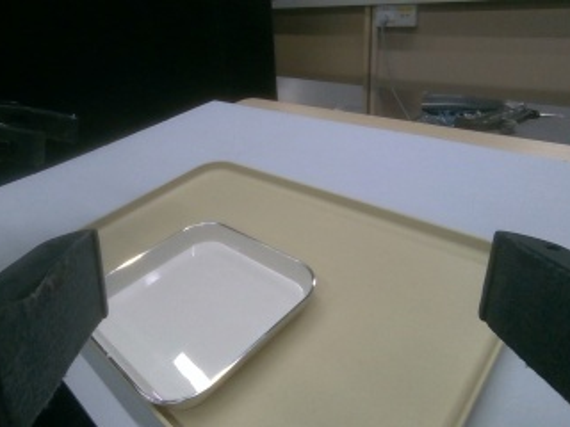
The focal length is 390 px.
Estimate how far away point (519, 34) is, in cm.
109.7
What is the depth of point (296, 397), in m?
0.25
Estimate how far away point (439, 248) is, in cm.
34.9
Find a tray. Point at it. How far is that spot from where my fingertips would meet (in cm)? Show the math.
Where the fingertips would meet: at (284, 235), depth ≈ 11.2 cm
Tray: at (205, 296), depth ≈ 33.7 cm
Forward = object depth − fingertip depth = 33.7 − 11.2 = 22.5 cm
Right of the fingertips ≈ -5.1 cm
Down from the fingertips ≈ 6.6 cm
Distance = √(forward² + right² + down²) = √(22.5² + (-5.1)² + 6.6²) = 24.0 cm
